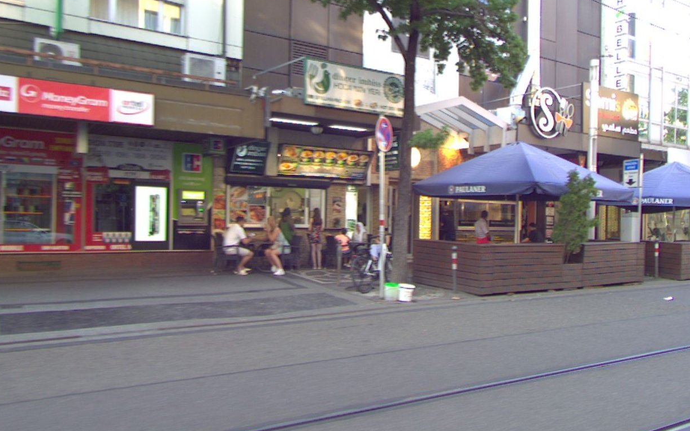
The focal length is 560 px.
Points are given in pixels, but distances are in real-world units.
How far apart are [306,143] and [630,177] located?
8855mm

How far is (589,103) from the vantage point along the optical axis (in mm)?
16377

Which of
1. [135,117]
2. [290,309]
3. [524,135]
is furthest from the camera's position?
[524,135]

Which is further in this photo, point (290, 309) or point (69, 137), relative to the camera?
point (69, 137)

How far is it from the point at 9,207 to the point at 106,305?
4.49 meters

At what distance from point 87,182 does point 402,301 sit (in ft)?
23.8

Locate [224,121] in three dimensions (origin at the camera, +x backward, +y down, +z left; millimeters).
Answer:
(-10989, -1794, 2418)

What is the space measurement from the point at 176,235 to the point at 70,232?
2296 millimetres

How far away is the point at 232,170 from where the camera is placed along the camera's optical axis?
13.7 meters

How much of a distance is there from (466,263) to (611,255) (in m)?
4.79

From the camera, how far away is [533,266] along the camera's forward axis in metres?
12.1

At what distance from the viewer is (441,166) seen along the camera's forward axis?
17.4 metres

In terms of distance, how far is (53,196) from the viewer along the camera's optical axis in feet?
38.5

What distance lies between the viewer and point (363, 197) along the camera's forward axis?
1676cm

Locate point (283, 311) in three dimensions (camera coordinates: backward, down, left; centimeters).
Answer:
(-885, 148, 98)

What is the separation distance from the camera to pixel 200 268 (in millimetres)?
12767

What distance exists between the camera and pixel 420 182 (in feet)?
48.9

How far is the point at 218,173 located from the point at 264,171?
45.9 inches

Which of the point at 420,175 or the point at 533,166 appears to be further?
the point at 420,175

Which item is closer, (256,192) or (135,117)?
(135,117)

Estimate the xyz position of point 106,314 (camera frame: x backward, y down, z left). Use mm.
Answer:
(-7963, 1379, 3474)

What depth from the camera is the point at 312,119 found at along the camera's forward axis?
42.7 feet

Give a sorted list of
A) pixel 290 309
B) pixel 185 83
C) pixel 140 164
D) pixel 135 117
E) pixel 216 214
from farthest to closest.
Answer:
1. pixel 216 214
2. pixel 140 164
3. pixel 185 83
4. pixel 135 117
5. pixel 290 309
